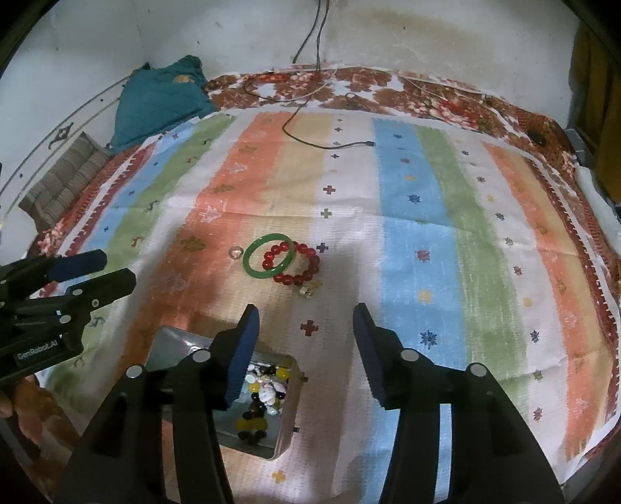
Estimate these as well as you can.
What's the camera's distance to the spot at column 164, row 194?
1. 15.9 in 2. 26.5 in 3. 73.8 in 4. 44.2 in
1
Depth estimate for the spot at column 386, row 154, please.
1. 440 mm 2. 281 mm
1
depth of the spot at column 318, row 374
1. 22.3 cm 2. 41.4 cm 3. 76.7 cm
1
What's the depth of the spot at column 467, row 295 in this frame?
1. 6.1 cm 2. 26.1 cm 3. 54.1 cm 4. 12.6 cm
2
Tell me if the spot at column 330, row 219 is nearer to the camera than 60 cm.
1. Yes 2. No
1
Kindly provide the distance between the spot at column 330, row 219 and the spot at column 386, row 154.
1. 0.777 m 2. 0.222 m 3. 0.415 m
2
